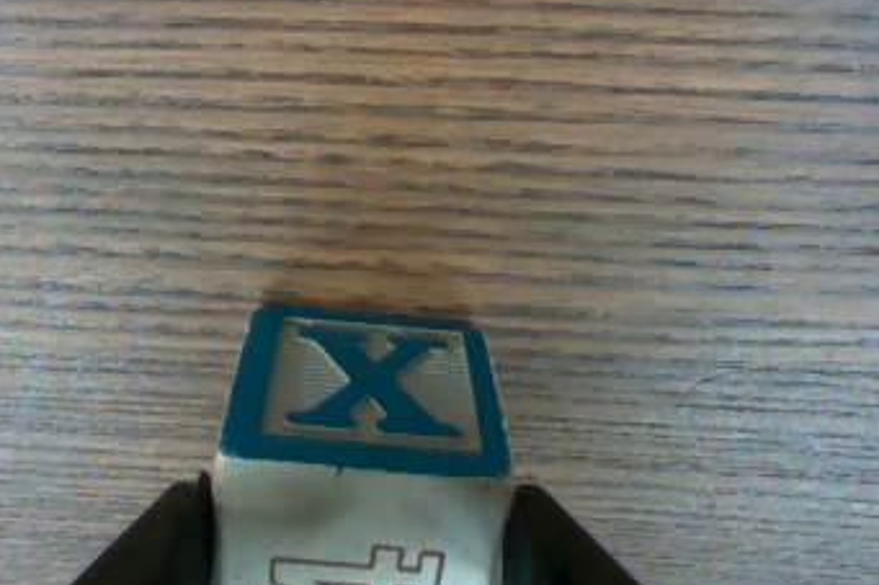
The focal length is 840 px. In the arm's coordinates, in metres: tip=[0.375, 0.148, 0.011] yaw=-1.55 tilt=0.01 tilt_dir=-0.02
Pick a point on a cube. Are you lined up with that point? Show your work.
Cube: at (362, 452)
Where the gripper would land: (356, 524)
Gap right in the image ≈ 0.001 m
Gap up in the image ≈ 0.014 m
Image right, in the arm's axes = (cos(yaw), sin(yaw)) = (cos(-1.55), sin(-1.55)) = (0.021, -1.000)
Image up, in the arm's axes = (-sin(yaw), cos(yaw)) = (1.000, 0.021)
Move = gap right × image right + gap up × image up = 0.001 × (0.021, -1.000) + 0.014 × (1.000, 0.021) = (0.014, -0.001) m
New position = tip + move = (0.375, 0.148) + (0.014, -0.001) = (0.389, 0.147) m
Distance to move = √(0.014² + (-0.001)²) = 0.014 m
Lined up (within 0.02 m)? 0.014 < 0.02, so yes
